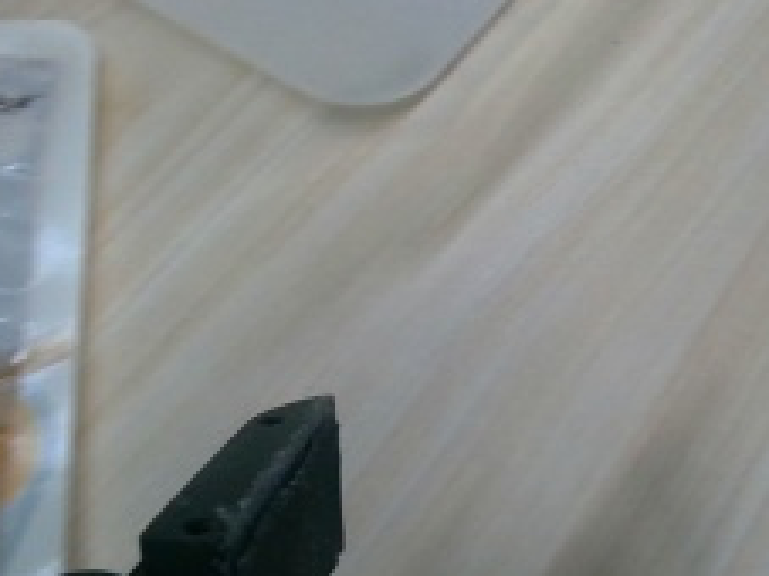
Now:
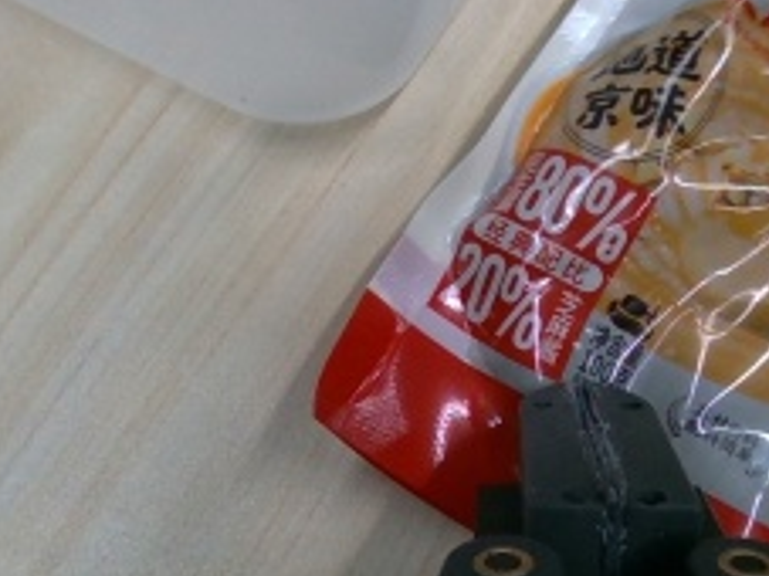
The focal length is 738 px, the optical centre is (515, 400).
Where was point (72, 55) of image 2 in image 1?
[195, 54]
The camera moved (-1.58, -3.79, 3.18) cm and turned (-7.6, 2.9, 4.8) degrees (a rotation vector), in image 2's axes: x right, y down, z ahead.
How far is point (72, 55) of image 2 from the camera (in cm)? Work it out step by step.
Same point in image 1: (195, 54)
Lens distortion: small
With the camera's turn undone = (195, 54) rotated by (7.6, -2.9, -4.8) degrees = (88, -52)
Parallax in y = -52 - 55 = -107 px
Pixels from centre = -52 - 400 = -452 px
Depth = (focal length * move down - pixels from centre * move ahead) / parallax = (738 * (-3.79) - (-452) * 3.18) / (-107) = (-2797.02 - (-1437.36)) / (-107) = -1359.66 / (-107) = 12.7 cm
